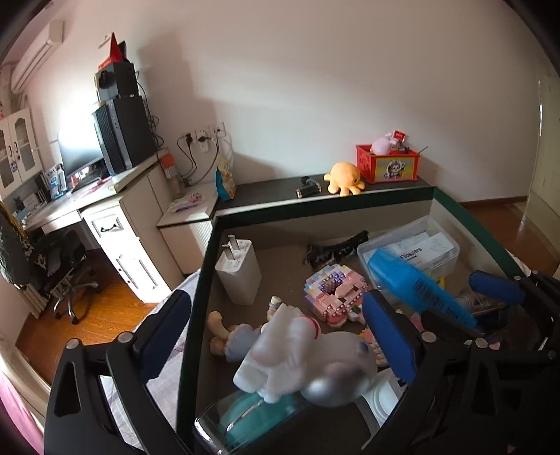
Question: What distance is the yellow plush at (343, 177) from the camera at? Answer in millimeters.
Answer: 945

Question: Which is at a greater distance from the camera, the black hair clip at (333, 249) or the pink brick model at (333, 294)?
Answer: black hair clip

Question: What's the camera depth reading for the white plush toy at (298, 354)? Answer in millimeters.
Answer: 78

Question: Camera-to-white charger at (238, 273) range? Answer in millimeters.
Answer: 166

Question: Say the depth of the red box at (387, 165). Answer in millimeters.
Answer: 978

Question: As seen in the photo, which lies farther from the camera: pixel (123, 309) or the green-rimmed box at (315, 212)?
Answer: pixel (123, 309)

